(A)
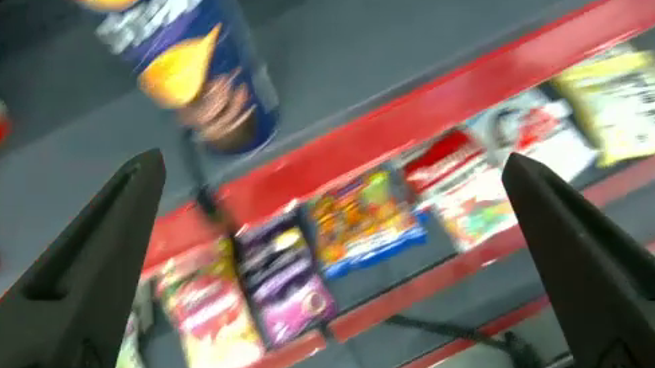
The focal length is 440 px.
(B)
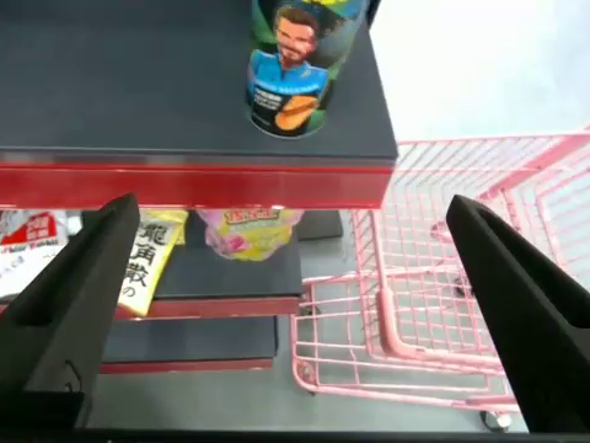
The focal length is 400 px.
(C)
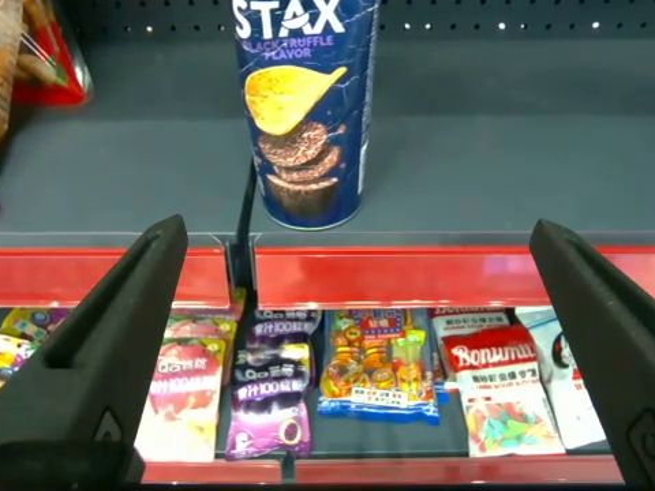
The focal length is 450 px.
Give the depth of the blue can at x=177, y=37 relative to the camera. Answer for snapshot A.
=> 23.2 cm
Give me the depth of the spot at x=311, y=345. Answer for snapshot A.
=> 67.9 cm
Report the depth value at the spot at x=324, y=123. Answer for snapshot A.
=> 31.7 cm
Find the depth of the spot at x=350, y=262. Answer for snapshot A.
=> 67.1 cm
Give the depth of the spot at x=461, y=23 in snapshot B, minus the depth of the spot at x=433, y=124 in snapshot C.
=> 159.2 cm
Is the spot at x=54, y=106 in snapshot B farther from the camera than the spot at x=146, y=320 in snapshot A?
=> no
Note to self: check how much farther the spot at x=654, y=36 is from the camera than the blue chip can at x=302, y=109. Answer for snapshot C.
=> 25.1 cm
